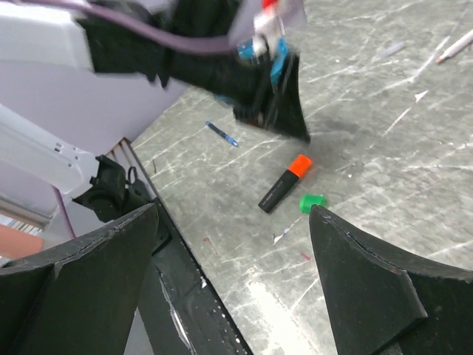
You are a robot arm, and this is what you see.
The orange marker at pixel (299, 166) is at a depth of 0.44 m.
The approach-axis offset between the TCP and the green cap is 0.15 m.
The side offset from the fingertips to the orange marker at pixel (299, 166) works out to 0.09 m right.
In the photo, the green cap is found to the right of the gripper.
